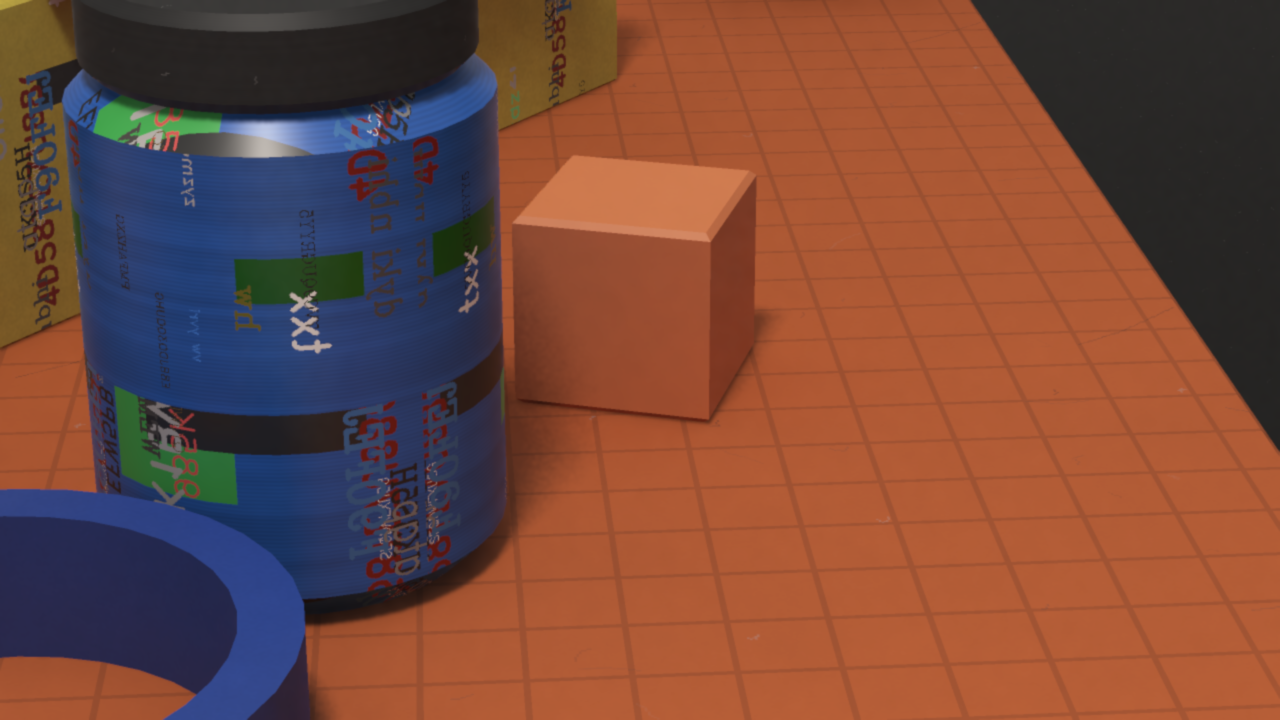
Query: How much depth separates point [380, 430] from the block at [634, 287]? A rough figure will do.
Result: It's 7 cm farther away.
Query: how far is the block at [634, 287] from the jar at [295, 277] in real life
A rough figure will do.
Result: Straight line: 10 cm.
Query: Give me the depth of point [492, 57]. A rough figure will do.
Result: Maybe 64 cm.
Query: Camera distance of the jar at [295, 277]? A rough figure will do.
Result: Maybe 40 cm.
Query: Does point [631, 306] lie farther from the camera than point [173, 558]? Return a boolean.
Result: true
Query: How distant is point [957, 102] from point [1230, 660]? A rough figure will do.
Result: ~28 cm
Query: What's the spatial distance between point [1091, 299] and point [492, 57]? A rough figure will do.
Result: Estimated: 16 cm.
